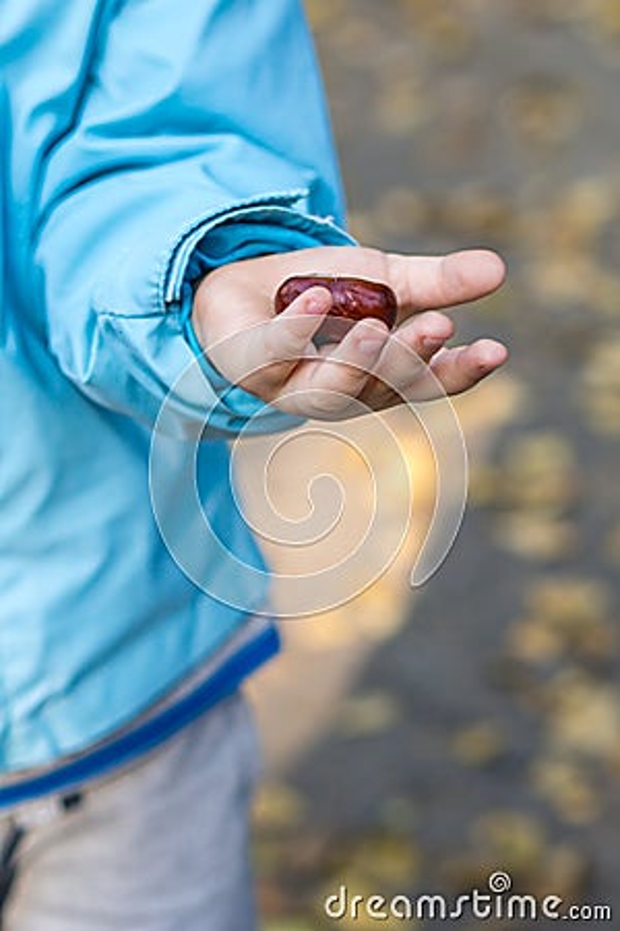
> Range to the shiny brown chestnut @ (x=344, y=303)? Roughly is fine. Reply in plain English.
It's about 0.81 metres away.
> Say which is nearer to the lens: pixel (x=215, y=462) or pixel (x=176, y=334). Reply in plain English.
Pixel (x=176, y=334) is the nearer one.
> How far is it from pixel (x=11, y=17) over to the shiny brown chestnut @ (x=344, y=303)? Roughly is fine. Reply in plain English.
Roughly 0.18 metres in a straight line.
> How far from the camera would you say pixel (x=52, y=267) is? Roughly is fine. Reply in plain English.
The camera is 0.92 metres from pixel (x=52, y=267).
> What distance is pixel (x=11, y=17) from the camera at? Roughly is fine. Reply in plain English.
Looks like 0.92 metres.
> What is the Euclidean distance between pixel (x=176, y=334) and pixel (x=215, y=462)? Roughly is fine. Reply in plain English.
The distance is about 0.14 metres.
